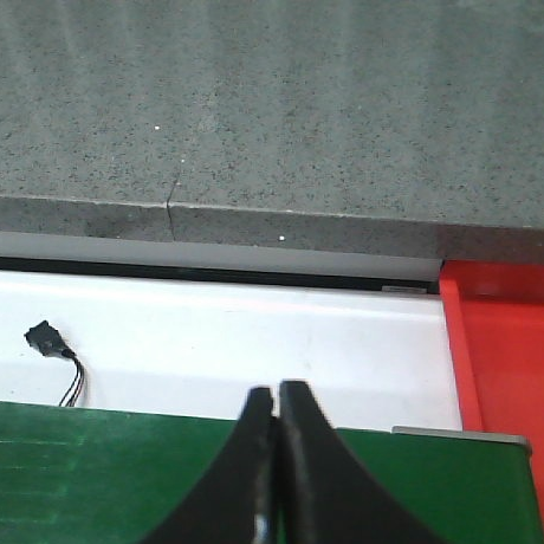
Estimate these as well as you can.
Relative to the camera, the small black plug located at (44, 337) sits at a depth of 0.47 metres.
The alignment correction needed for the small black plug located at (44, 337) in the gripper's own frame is 0.19 metres to the left and 0.15 metres down.
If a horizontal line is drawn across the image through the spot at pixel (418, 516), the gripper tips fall above it.
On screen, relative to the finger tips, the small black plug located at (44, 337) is higher.
